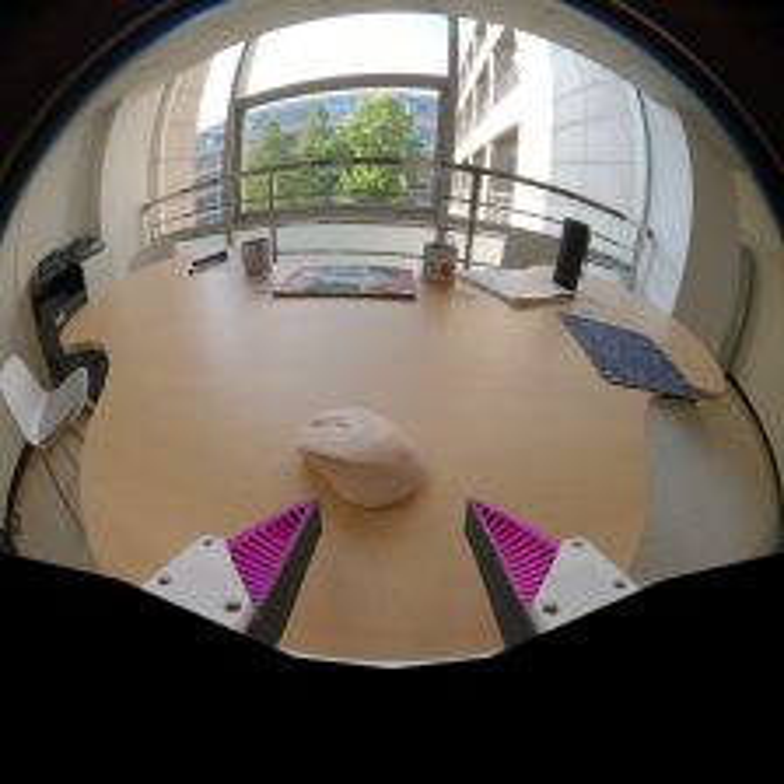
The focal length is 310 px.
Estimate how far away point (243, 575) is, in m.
0.08
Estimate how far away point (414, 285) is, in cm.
60.0
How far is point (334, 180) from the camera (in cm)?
160.2
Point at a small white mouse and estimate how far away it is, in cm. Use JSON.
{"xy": [362, 453], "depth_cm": 21.5}
